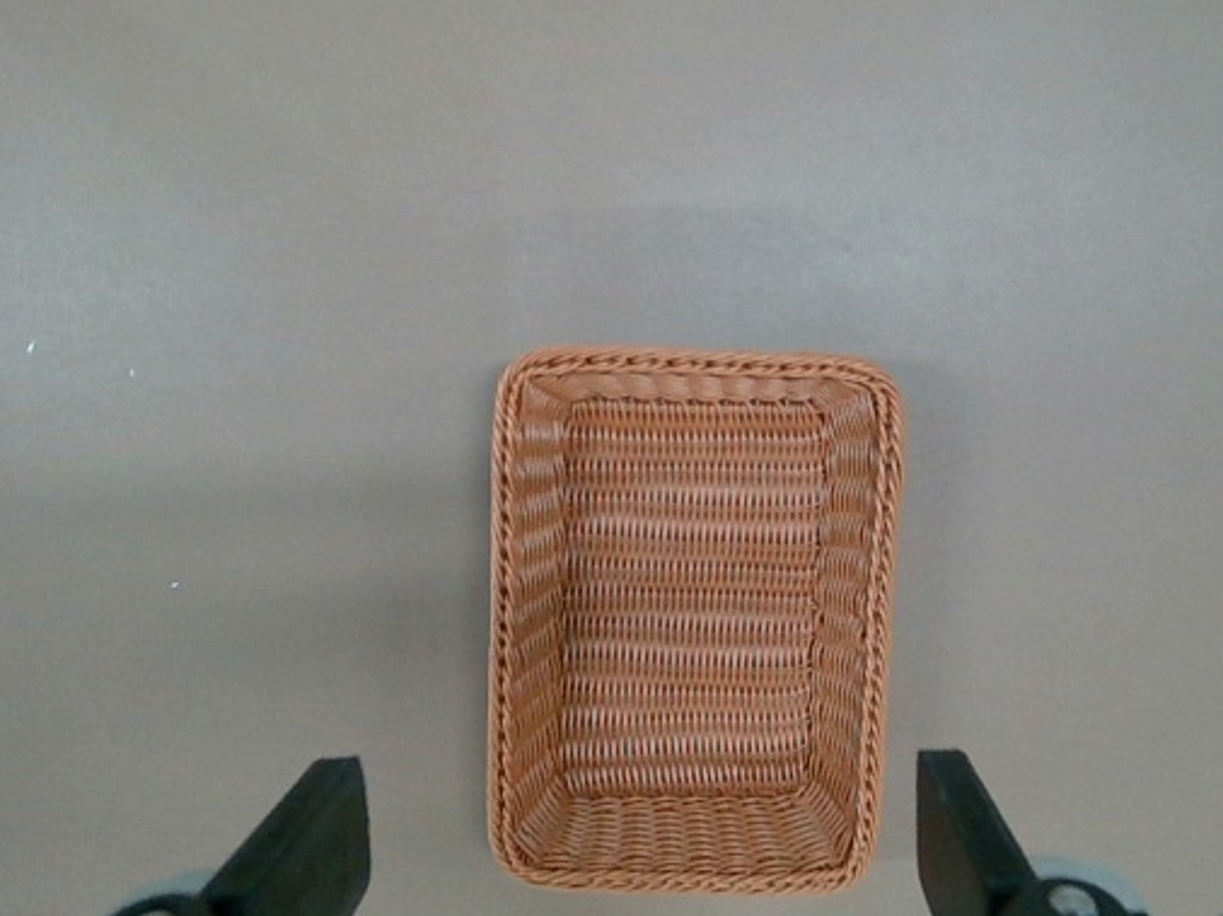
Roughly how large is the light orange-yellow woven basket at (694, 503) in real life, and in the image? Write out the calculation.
Real span ≈ 34.0 cm
Edges: (687, 889), (699, 355)
Span in the image = √((699 − 687)² + (889 − 355)²) = 534 px
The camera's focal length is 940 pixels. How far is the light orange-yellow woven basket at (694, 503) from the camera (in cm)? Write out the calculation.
Distance = focal length × real span ÷ span in the image = 940 × 34.0 ÷ 534 = 59.9 cm
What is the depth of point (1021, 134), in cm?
59.6
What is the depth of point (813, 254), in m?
0.60
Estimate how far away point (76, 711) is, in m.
0.63
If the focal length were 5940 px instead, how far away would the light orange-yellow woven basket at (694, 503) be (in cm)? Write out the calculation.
Distance = focal length × real span ÷ span in the image = 5940 × 34.0 ÷ 534 = 378.2 cm
